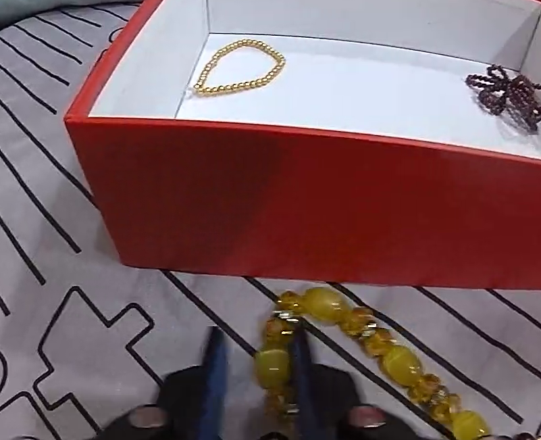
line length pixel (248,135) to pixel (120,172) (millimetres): 37
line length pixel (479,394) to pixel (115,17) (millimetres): 317
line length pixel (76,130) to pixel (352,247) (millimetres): 83
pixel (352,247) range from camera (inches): 4.8
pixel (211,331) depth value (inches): 4.7
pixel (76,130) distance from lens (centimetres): 9.3
